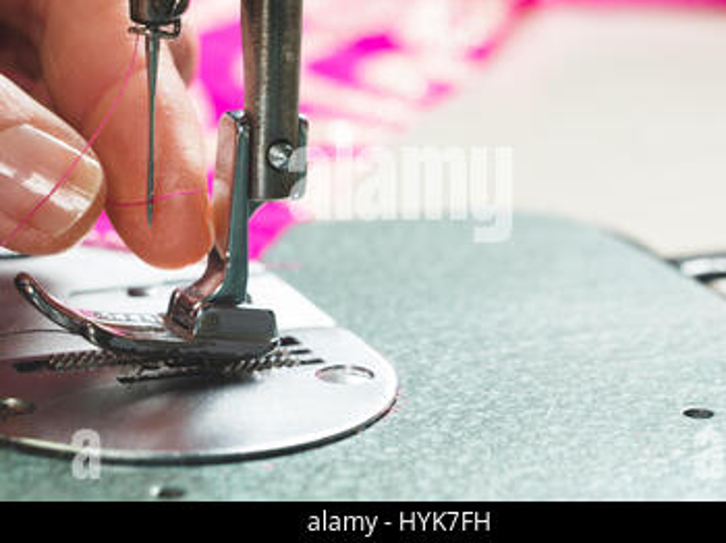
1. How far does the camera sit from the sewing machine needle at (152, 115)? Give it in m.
0.264 metres
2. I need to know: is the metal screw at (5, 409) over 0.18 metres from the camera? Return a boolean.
true
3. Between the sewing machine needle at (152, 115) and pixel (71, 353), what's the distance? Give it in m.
0.037 metres
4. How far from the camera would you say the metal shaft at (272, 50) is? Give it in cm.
26.1 centimetres
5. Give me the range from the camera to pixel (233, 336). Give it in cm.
27.2 centimetres
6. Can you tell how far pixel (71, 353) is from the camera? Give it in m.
0.276 metres
